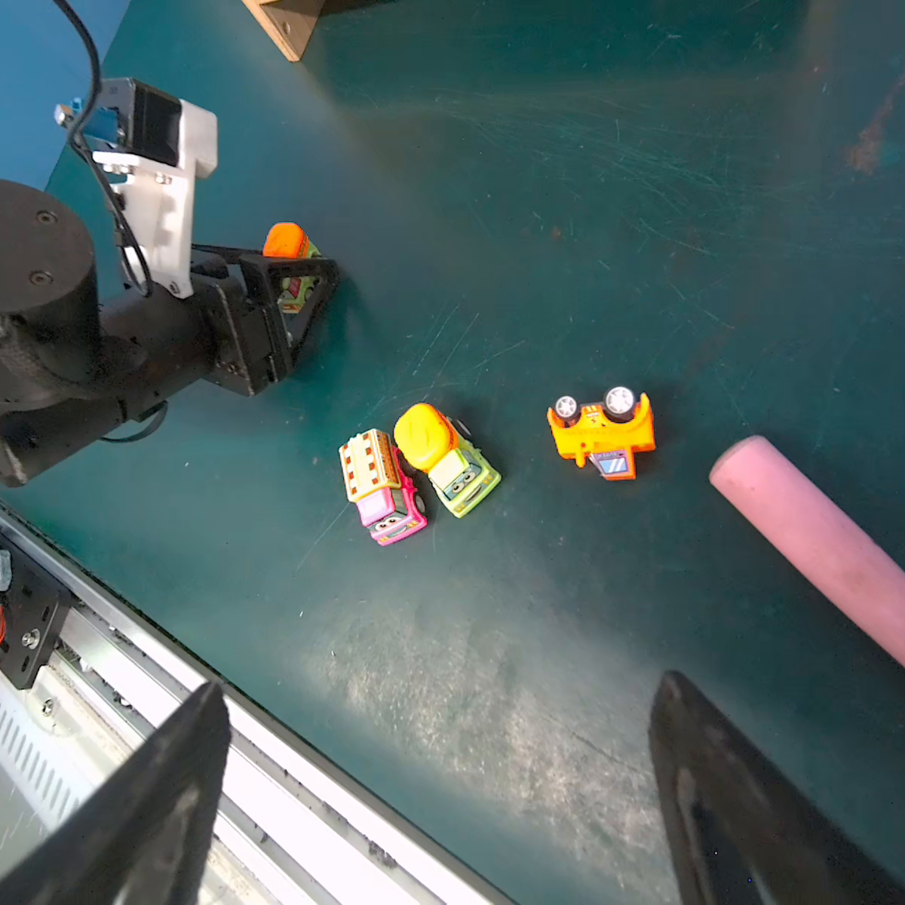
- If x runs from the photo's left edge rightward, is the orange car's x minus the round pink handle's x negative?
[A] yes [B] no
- A
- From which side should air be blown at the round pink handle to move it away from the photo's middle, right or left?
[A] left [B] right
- A
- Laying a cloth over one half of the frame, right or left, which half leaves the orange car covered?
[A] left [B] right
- B
